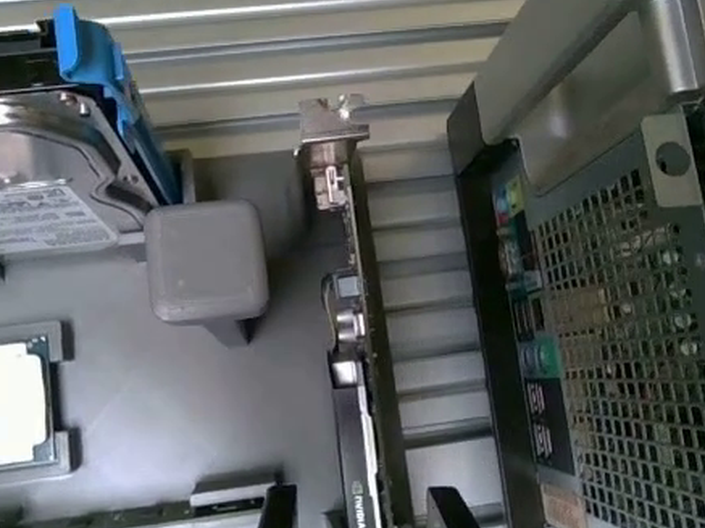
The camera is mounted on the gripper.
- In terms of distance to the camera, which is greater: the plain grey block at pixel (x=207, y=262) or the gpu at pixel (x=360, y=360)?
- The gpu.
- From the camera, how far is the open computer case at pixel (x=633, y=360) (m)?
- Estimated at 0.19 m.
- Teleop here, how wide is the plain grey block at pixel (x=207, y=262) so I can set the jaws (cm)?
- Maybe 3 cm.
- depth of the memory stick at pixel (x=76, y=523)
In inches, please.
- The camera is 10 in from the memory stick at pixel (x=76, y=523).
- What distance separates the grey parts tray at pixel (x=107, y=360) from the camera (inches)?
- 11 in, roughly.
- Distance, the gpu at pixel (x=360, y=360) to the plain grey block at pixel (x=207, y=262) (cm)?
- approx 8 cm
